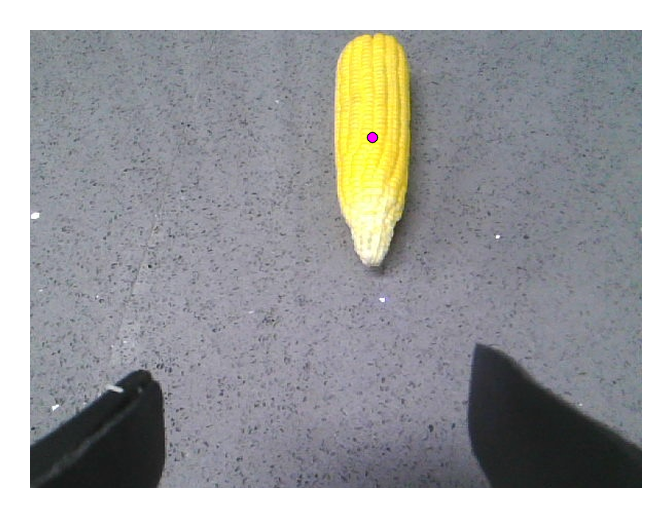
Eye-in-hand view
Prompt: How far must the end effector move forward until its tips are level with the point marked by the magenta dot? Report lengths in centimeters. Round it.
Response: about 22 centimetres

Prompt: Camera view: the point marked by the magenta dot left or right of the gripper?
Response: right

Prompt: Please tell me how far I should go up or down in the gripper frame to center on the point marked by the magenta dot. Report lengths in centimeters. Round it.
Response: 4 centimetres up

